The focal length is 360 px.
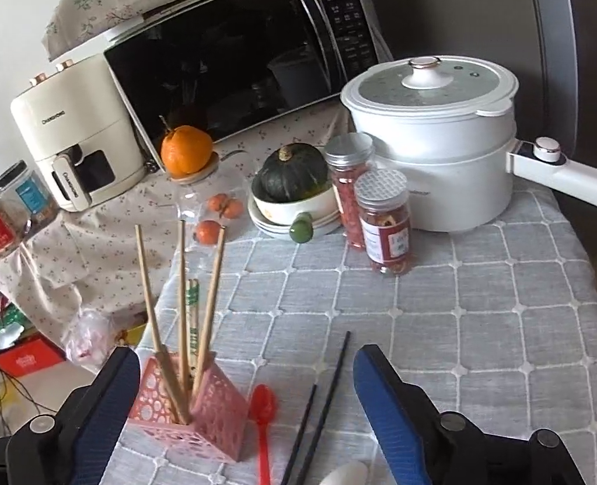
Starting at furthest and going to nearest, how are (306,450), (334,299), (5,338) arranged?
(5,338), (334,299), (306,450)

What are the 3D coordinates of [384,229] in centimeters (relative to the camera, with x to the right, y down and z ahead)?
(9.2, -1.4, 37.6)

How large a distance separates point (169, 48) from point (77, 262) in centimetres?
48.3

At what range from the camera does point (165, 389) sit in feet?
0.985

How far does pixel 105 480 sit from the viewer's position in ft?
0.965

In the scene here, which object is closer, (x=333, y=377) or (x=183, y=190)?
(x=333, y=377)

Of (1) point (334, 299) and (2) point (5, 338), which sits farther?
(2) point (5, 338)

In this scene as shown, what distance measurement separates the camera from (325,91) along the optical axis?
2.016ft

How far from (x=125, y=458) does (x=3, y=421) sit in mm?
904

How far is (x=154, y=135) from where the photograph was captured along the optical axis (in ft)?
1.849

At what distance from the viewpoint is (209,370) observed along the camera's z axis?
10.87 inches

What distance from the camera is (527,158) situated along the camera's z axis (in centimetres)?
34.9

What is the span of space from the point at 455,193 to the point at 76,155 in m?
0.639

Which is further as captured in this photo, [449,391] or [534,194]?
[534,194]

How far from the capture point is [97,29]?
0.400 meters

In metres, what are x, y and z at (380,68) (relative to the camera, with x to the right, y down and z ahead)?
(0.129, -0.258, 0.485)

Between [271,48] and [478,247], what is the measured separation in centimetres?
44.2

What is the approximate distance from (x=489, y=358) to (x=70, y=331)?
2.965 ft

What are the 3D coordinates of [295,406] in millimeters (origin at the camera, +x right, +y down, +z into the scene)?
(1, 162, 332)

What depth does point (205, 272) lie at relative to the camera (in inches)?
20.85

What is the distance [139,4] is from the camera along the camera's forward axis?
410mm

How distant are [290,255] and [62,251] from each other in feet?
1.672

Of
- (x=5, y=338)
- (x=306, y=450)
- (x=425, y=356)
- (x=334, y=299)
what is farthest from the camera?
(x=5, y=338)
